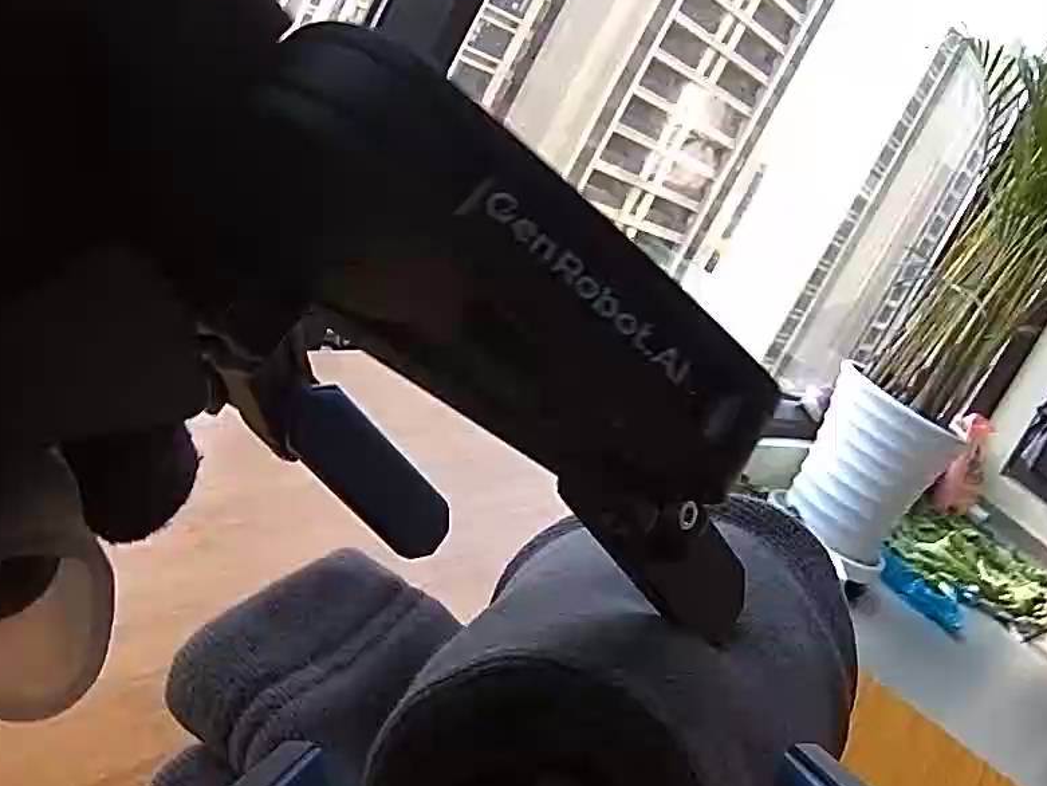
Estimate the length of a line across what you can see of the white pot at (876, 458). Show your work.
Physical size ≈ 24.4 cm
Edge pixels: (816, 439), (912, 505)
Size in the image = √((912 − 816)² + (505 − 439)²) = 116 px
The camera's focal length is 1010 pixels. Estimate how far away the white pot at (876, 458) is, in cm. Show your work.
Depth = focal length × physical size / size in the image = 1010 × 24.4 / 116 = 212.4 cm
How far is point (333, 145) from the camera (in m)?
0.110
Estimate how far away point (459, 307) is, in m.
0.121
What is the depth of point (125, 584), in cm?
26.5
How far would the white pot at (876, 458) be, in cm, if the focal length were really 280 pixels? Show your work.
Depth = focal length × physical size / size in the image = 280 × 24.4 / 116 = 58.9 cm
